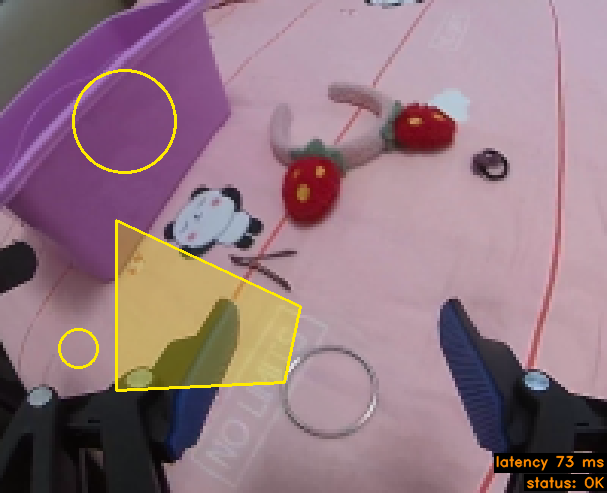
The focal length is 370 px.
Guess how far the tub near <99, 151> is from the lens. The range from the camera to the tub near <99, 151> is 30.8 cm.
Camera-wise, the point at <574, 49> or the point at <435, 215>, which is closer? The point at <574, 49> and the point at <435, 215> differ in depth, and the closer of them is the point at <435, 215>.
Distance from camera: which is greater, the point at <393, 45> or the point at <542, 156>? Checking the point at <393, 45> against the point at <542, 156>, the farther from the camera turns out to be the point at <393, 45>.
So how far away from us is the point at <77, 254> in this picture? The point at <77, 254> is at a depth of 33.0 cm.
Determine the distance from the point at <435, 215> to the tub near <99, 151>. As the crow flies, the point at <435, 215> to the tub near <99, 151> is 32.8 cm.
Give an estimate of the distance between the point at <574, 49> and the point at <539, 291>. In the real scene, the point at <574, 49> and the point at <539, 291> are separated by 45.7 cm, point to point.
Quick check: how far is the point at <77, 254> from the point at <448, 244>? The point at <77, 254> and the point at <448, 244> sit about 36.4 cm from each other.
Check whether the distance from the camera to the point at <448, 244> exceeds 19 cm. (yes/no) yes
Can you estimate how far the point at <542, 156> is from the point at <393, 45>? Between the point at <393, 45> and the point at <542, 156>, the distance is 31.2 cm.
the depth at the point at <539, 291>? The point at <539, 291> appears at a camera distance of 25.0 cm.
